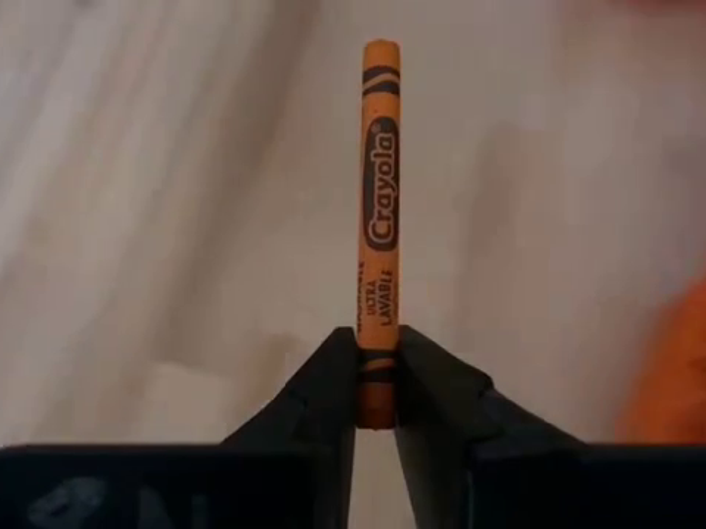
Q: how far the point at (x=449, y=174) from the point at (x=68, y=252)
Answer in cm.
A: around 20.0 cm
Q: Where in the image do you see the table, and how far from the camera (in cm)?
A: (x=84, y=221), 24.5 cm
